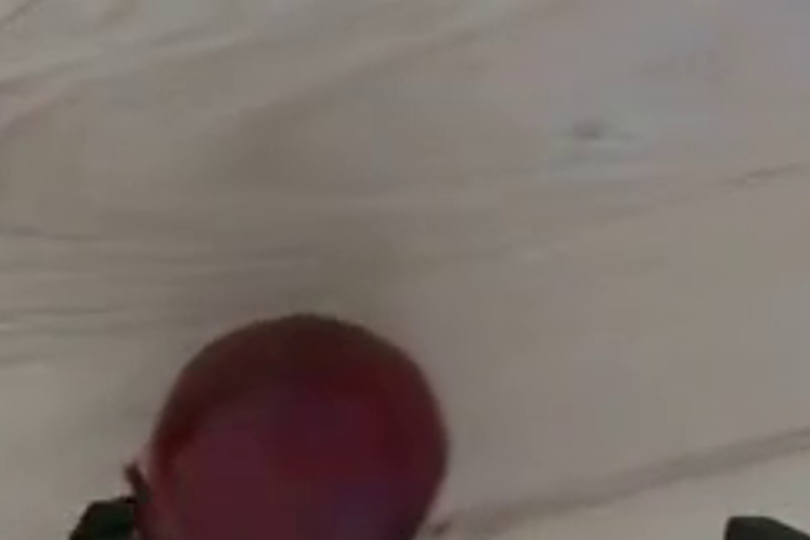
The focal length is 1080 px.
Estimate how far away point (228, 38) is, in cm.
17.4
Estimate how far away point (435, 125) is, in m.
0.178
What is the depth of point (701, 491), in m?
0.197
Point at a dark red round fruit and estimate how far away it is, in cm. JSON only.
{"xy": [291, 455], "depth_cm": 15.4}
